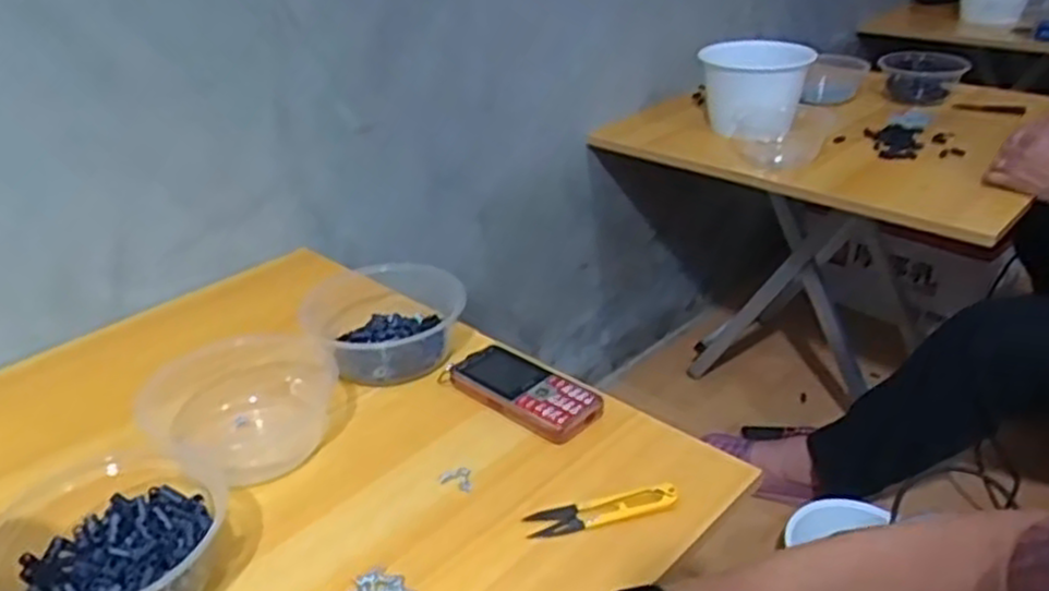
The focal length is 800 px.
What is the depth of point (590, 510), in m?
0.541
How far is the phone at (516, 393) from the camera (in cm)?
65.9
